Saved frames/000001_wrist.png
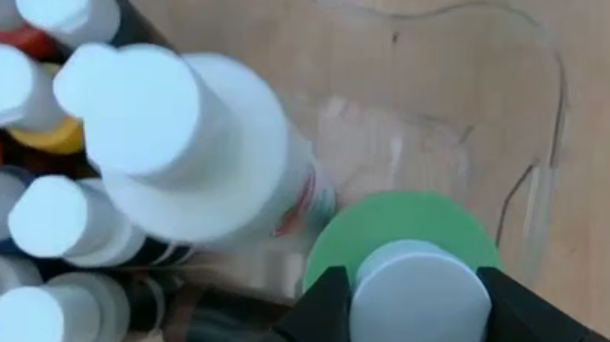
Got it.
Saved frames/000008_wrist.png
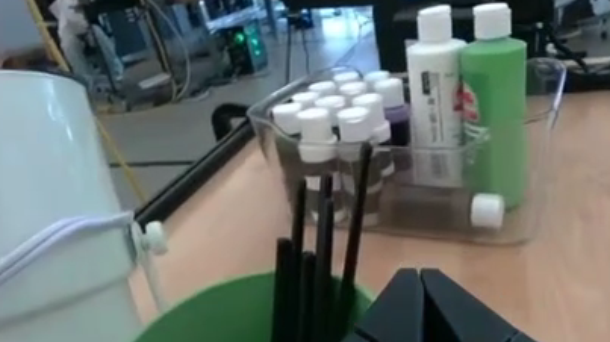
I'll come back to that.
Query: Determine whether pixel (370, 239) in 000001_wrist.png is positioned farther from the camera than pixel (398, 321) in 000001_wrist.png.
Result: Yep
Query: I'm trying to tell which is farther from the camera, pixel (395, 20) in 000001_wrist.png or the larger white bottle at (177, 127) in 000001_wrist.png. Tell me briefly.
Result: The more distant is pixel (395, 20) in 000001_wrist.png.
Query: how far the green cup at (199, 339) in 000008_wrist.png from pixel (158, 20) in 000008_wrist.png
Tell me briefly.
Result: approx 196.8 in
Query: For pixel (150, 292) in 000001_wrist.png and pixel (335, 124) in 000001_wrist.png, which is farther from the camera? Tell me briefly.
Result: Pixel (335, 124) in 000001_wrist.png is the farther one.
